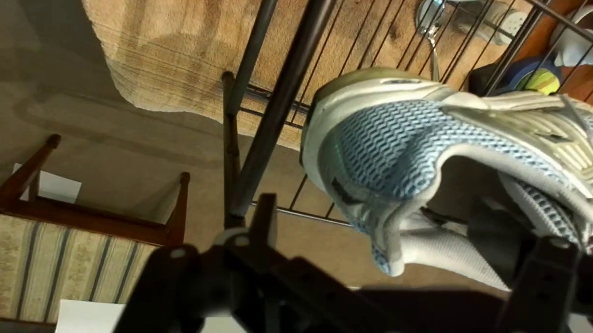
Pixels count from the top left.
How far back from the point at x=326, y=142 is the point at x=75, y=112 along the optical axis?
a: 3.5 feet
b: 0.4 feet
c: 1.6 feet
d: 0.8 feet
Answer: a
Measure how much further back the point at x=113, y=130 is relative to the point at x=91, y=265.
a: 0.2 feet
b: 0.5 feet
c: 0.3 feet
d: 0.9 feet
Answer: d
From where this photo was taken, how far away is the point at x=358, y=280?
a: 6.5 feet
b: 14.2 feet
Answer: a
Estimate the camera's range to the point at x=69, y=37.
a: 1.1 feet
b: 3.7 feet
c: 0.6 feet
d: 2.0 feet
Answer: b
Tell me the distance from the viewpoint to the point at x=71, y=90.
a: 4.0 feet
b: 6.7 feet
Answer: a
